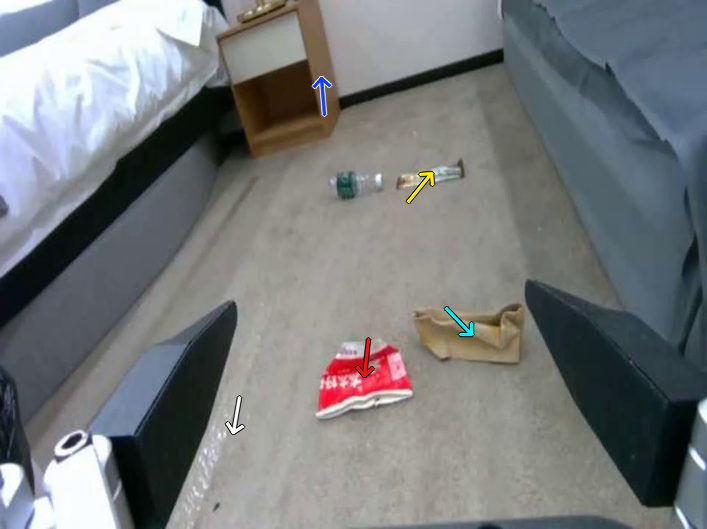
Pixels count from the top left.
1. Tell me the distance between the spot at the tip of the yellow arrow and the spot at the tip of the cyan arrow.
59.6 cm.
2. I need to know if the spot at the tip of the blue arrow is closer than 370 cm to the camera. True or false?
True.
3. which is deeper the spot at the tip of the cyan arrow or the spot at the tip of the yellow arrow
The spot at the tip of the yellow arrow.
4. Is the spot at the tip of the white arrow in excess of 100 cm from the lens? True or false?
False.
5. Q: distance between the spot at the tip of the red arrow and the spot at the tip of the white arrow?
25.5 cm.
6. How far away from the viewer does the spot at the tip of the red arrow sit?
64.1 cm.
